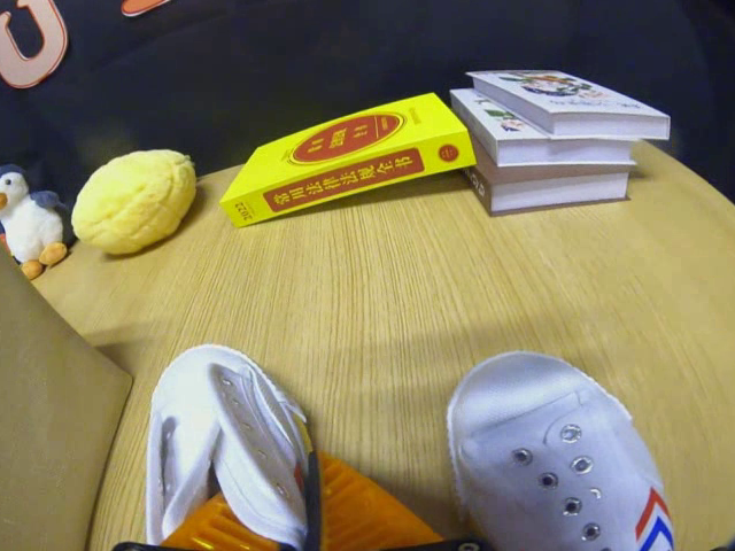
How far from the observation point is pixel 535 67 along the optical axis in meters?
0.486

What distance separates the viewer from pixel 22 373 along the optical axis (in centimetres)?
13.3

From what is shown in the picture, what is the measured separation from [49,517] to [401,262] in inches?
12.52

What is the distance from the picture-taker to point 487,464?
0.129 m

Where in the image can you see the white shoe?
(223, 445)

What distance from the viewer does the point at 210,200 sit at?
1.598 feet

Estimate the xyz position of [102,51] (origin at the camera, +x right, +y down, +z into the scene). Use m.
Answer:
(-0.446, -0.496, 0.438)

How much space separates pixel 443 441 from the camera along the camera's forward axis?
16.9 centimetres

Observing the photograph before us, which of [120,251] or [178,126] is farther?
[178,126]

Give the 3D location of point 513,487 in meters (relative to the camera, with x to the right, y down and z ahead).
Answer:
(0.062, 0.091, 0.117)

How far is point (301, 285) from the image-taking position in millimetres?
295

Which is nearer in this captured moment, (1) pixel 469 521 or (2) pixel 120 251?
(1) pixel 469 521

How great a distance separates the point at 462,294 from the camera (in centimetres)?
25.2

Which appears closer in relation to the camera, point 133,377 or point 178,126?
point 133,377

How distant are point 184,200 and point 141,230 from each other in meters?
0.070

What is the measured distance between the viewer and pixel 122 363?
0.840ft

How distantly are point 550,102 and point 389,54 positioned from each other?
31.4 centimetres

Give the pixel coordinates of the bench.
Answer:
(412, 285)

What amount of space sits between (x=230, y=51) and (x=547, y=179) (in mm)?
518
